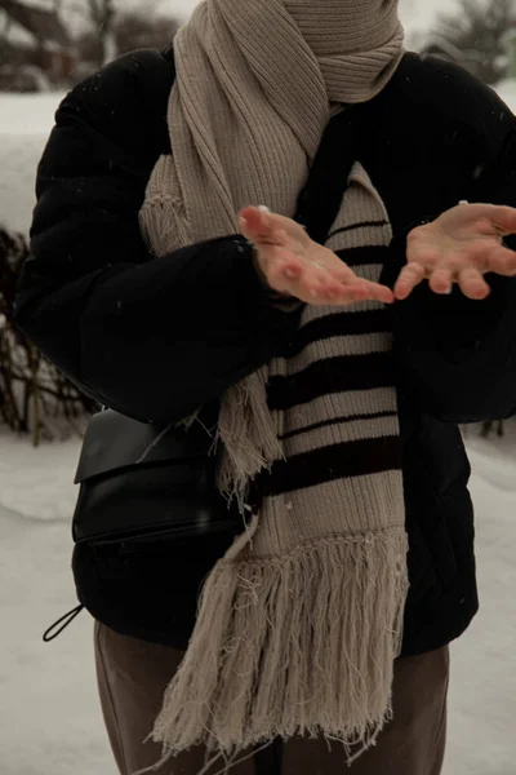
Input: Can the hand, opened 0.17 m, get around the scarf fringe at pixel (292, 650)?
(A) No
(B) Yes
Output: A
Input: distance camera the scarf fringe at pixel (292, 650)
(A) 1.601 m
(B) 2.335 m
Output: A
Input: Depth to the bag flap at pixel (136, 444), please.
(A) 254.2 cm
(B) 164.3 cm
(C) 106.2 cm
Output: B
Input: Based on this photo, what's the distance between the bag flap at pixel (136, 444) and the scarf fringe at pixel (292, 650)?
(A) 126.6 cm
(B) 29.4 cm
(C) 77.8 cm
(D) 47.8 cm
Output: B
